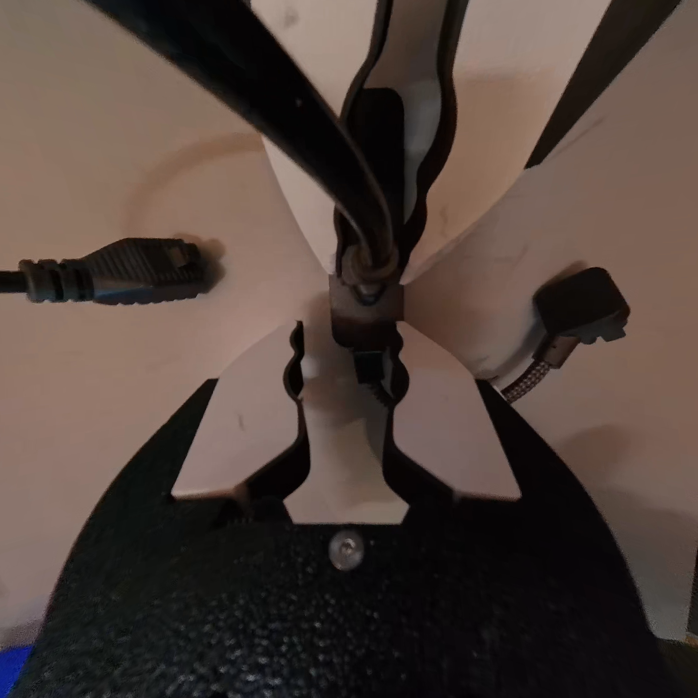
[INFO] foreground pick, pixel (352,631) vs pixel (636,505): Pixel (352,631).
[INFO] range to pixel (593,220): 167 millimeters.
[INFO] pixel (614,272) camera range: 173 millimeters.
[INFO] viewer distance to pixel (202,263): 167 millimeters.
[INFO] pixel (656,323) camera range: 179 millimeters.
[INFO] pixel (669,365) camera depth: 185 millimeters.
